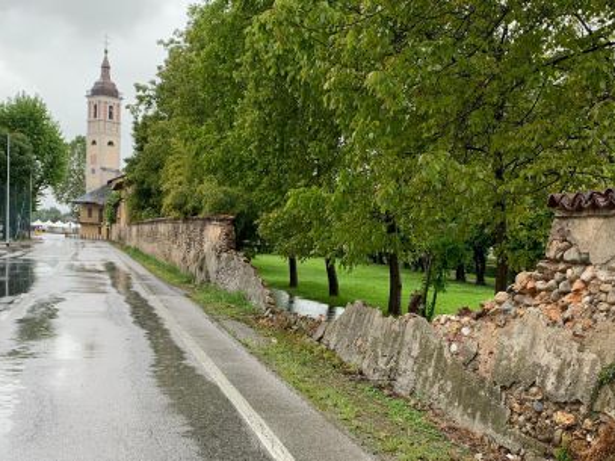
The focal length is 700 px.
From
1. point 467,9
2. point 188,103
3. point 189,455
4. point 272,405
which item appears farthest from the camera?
point 188,103

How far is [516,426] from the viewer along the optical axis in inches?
240

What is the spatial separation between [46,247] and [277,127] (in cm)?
4740

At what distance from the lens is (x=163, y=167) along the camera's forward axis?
130 ft

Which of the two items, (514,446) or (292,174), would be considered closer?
(514,446)

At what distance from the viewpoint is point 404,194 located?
8.84 meters

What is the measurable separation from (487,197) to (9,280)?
18.7m

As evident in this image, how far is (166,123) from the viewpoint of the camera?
34470 mm

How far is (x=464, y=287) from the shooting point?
37015 millimetres

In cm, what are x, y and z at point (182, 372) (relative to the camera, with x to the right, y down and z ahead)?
(-162, 184, 906)

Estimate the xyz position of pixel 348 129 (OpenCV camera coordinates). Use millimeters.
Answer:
(617, -1527, 10506)

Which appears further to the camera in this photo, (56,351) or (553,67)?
(56,351)

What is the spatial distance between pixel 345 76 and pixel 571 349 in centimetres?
471

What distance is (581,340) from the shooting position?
5614 mm

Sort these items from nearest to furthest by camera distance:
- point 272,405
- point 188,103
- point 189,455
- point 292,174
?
1. point 189,455
2. point 272,405
3. point 292,174
4. point 188,103

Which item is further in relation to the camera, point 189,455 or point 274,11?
point 274,11

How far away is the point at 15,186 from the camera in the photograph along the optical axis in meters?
70.6

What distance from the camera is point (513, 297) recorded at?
6.79 m

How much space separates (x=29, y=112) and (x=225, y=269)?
6737cm

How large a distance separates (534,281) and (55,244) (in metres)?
65.4

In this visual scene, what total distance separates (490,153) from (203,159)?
8813mm

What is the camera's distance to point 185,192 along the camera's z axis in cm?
2996

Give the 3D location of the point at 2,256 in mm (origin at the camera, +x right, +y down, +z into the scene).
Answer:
(-17158, 1444, 39525)
